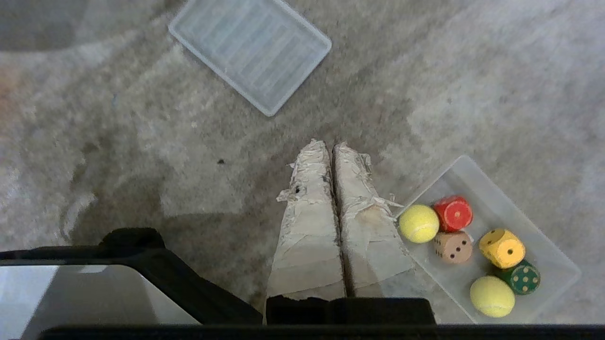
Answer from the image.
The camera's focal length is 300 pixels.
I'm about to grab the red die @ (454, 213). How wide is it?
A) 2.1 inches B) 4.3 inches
A
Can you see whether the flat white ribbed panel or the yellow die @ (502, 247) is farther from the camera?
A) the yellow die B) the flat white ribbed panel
B
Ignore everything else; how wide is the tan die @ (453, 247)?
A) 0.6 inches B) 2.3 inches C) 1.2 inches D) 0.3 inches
B
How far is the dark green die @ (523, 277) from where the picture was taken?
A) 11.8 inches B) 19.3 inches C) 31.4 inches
B
